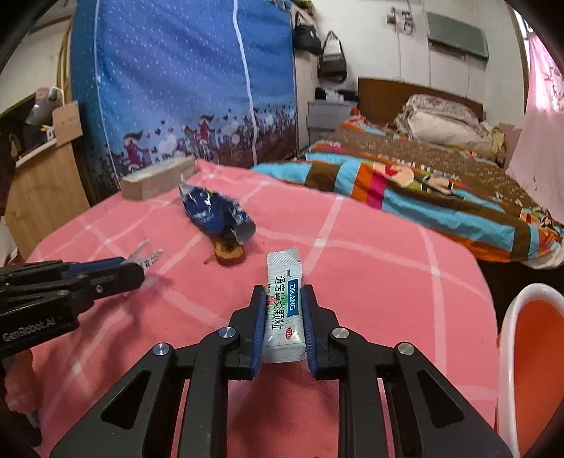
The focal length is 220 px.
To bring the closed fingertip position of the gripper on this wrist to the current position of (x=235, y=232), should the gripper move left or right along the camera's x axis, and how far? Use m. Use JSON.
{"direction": "left", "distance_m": 0.036}

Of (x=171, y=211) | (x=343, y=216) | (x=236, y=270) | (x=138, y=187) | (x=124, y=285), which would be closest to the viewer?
(x=124, y=285)

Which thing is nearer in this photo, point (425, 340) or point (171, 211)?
point (425, 340)

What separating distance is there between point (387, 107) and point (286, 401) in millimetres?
2386

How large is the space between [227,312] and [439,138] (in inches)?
73.49

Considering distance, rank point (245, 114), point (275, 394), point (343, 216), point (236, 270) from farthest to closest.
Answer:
point (245, 114), point (343, 216), point (236, 270), point (275, 394)

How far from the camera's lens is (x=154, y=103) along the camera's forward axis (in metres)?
0.60

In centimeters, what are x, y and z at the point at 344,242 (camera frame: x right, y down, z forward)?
(5.6, 0.6, 18.2)

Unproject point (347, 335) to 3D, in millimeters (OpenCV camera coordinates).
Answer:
(26, 39, 75)

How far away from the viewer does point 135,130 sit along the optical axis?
58.5 centimetres

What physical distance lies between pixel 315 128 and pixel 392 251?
79.77 inches

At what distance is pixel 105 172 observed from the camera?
0.61 metres

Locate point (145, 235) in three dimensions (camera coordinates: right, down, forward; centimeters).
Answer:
(-14.4, 0.1, 20.2)

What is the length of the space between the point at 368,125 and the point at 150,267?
6.408 feet

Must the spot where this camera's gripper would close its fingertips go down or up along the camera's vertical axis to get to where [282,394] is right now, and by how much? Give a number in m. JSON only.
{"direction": "down", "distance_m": 0.041}

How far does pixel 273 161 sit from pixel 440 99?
163.4 cm

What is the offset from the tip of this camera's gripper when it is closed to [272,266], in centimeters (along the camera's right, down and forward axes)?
(-0.6, -1.6, 1.2)

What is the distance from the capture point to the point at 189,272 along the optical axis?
0.515 ft

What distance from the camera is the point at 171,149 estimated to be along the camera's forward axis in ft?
2.43

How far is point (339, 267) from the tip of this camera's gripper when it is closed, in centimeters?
5.3

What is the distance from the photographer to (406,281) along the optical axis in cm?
14.1

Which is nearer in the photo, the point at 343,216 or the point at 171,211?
the point at 343,216

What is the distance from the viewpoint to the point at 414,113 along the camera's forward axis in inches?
51.58

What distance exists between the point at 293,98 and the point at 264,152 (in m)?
0.60

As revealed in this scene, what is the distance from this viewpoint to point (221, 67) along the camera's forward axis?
784 millimetres

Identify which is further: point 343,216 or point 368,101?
point 368,101

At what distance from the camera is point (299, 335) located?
0.316ft
